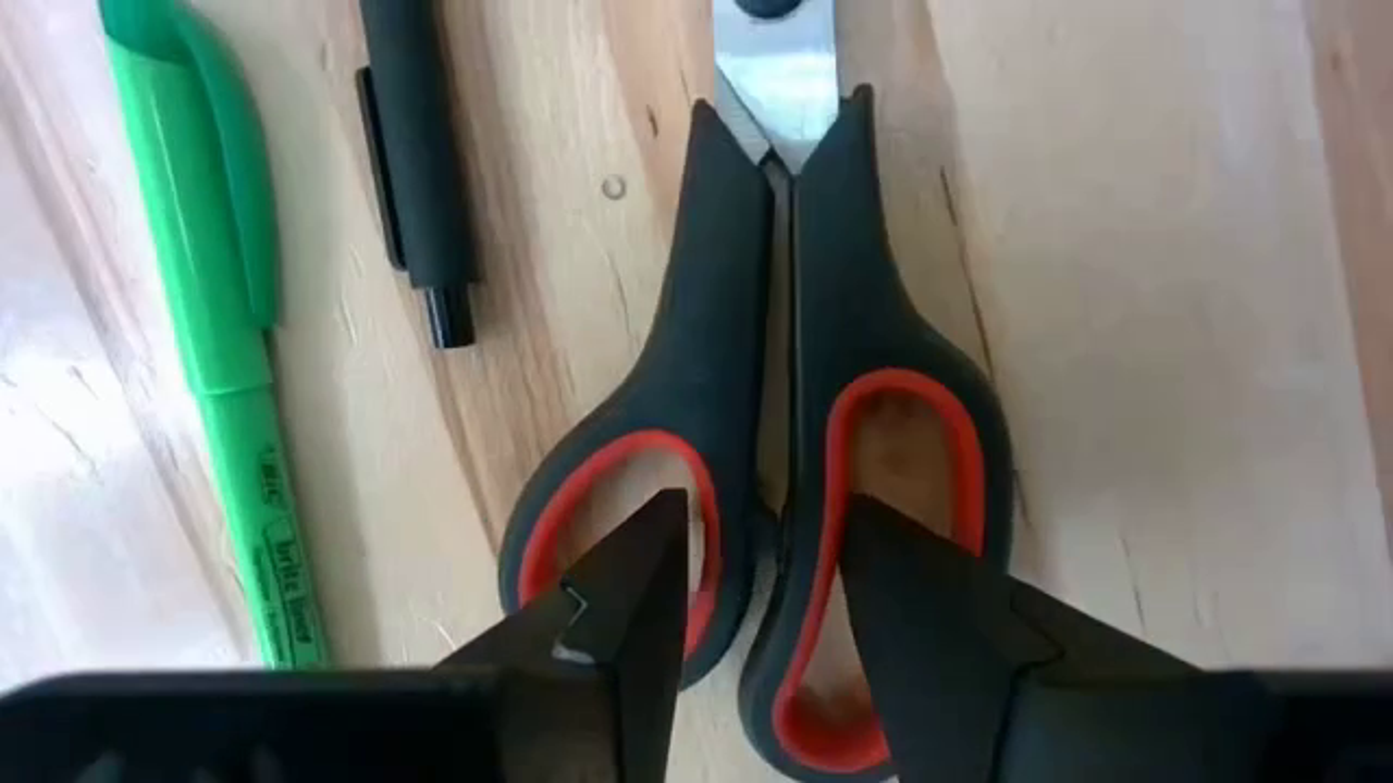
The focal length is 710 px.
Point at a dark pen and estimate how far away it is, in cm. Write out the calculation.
Position in the image: (414, 175)
Edge pixels: (378, 179), (459, 165)
Span in pixels = √((459 − 378)² + (179 − 165)²) = 82 px
Actual span ≈ 1.2 cm
Distance from the camera = focal length × actual span ÷ span in pixels = 710 × 1.2 ÷ 82 = 10.4 cm
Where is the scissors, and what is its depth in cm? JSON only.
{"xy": [795, 392], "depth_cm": 9.5}
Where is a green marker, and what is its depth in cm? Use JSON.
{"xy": [207, 325], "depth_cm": 10.3}
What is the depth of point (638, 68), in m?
0.092
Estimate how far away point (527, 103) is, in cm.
9.5
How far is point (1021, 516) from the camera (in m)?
0.098
